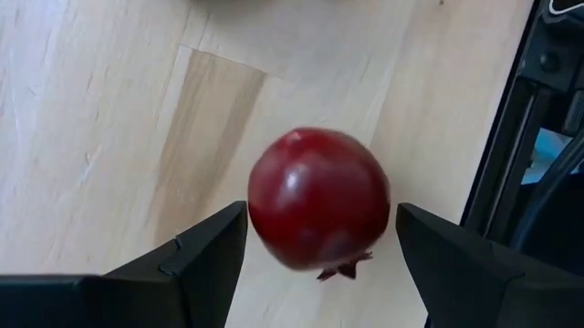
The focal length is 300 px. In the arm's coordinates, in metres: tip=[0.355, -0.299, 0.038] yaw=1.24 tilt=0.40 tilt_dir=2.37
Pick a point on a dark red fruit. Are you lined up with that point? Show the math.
Dark red fruit: at (318, 198)
Spot straight below the gripper: (321, 218)
Gap right in the picture ≈ -0.005 m
Gap up in the picture ≈ 0.009 m
Picture right, in the arm's axes = (cos(yaw), sin(yaw)) = (cos(1.24), sin(1.24)) = (0.325, 0.946)
Picture up, in the arm's axes = (-sin(yaw), cos(yaw)) = (-0.946, 0.325)
Move = gap right * picture right + gap up * picture up = -0.005 * (0.325, 0.946) + 0.009 * (-0.946, 0.325) = (-0.010, -0.002) m
Goal = tip + move = (0.355, -0.299) + (-0.010, -0.002) = (0.345, -0.301) m
Length of the move = sqrt((-0.010)^2 + (-0.002)^2) = 0.010 m
Lined up (within 0.02 m)? 0.010 < 0.02, so yes
